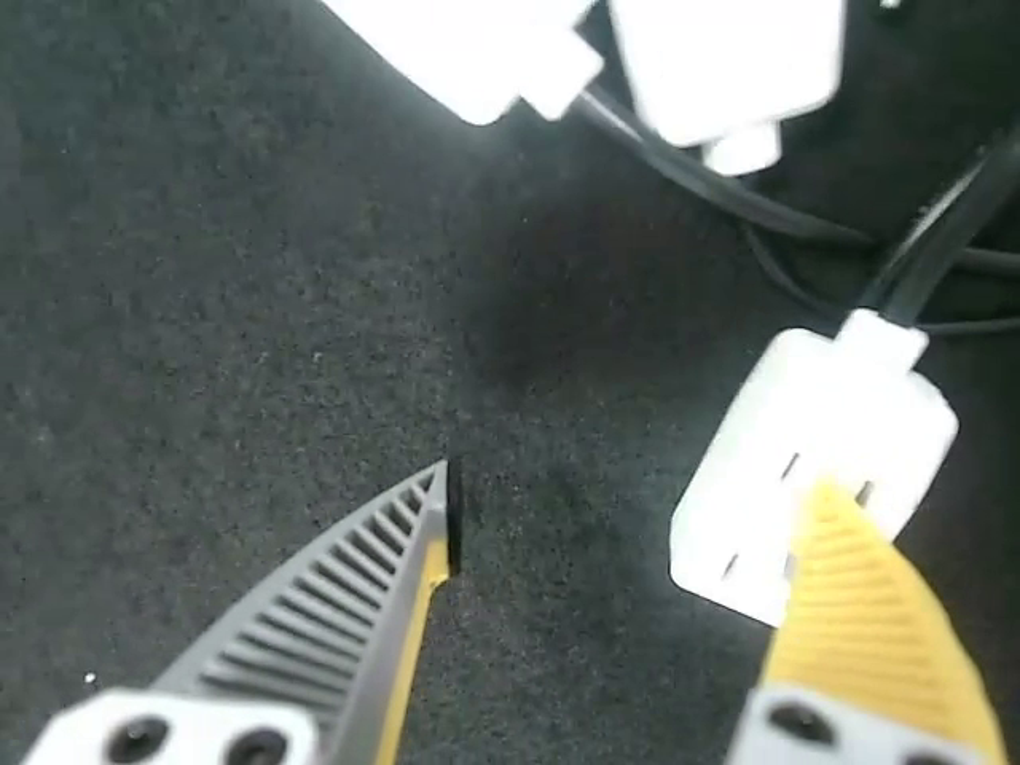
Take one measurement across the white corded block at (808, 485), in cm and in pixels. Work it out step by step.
Actual size: about 5.4 cm
Edge pixels: (741, 612), (894, 325)
Size in pixels = sqrt((894 - 741)^2 + (612 - 325)^2) = 325 px
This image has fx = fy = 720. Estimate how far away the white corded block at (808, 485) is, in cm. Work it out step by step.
Depth = focal length * actual size / size in pixels = 720 * 5.4 / 325 = 12.0 cm
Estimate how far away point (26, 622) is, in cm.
16.6
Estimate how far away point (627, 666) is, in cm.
15.4
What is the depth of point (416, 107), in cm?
12.6
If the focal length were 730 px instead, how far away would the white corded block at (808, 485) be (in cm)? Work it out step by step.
Depth = focal length * actual size / size in pixels = 730 * 5.4 / 325 = 12.1 cm
